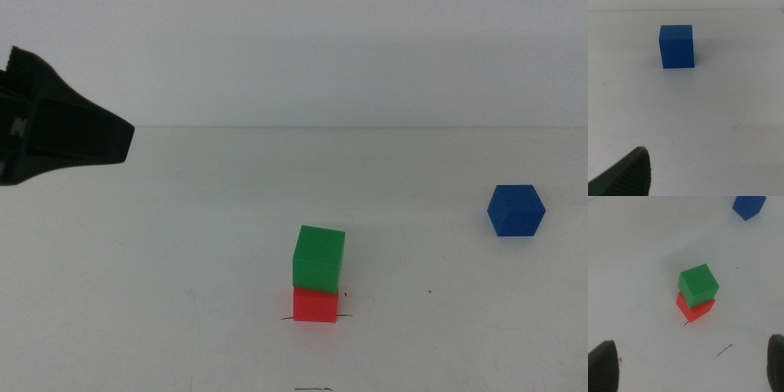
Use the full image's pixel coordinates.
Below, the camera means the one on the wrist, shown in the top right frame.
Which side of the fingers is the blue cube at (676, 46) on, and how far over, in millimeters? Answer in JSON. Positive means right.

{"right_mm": -57}

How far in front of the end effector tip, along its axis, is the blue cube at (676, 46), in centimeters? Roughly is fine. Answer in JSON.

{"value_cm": 27}

